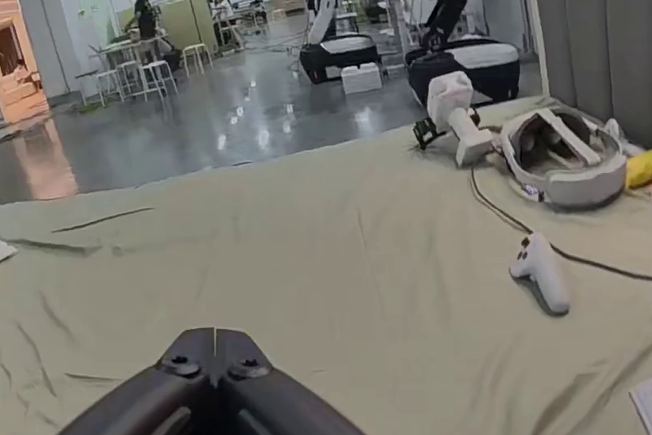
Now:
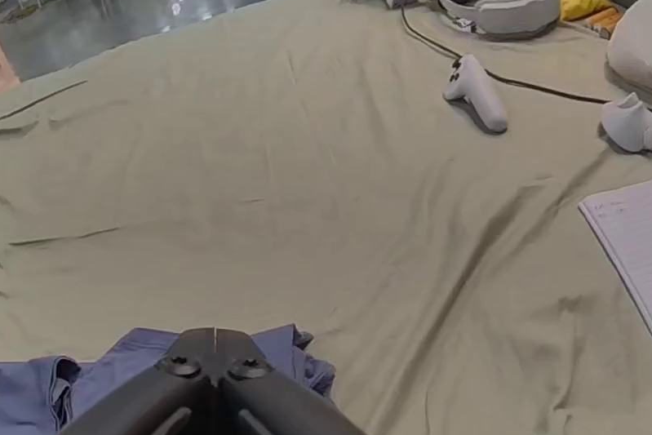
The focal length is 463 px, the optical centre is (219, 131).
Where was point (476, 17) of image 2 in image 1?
[545, 187]
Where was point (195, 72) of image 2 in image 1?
[264, 218]
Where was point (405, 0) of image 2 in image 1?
[474, 160]
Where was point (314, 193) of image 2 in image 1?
[379, 370]
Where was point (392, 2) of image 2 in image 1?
[461, 162]
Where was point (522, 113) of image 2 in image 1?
[585, 294]
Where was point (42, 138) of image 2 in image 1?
[105, 263]
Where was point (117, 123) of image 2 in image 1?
[183, 263]
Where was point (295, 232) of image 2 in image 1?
[359, 408]
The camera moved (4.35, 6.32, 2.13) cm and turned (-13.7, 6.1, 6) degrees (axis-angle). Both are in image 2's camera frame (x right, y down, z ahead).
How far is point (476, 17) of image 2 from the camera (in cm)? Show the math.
In image 1: (545, 187)
Lens distortion: too large to triangulate
Depth by eye ≈ 65.5 cm
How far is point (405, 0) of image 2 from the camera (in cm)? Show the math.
In image 1: (474, 160)
Lens distortion: too large to triangulate
Depth by eye ≈ 87.2 cm
